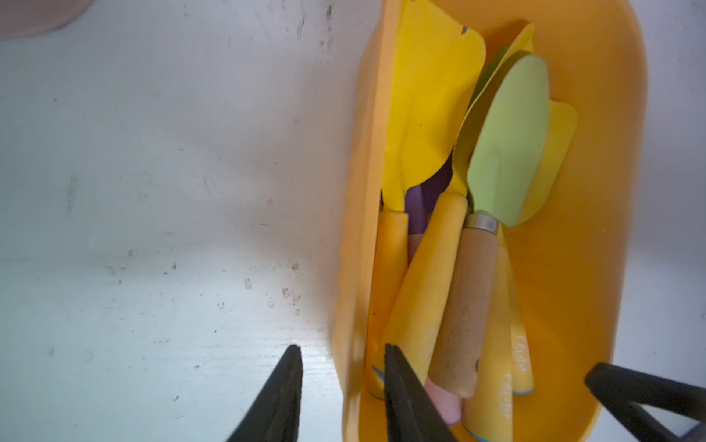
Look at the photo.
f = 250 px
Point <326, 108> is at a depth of 149 millimeters.
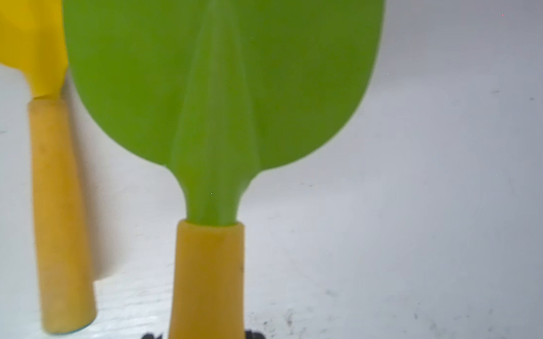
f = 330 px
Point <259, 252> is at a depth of 182 millimeters.
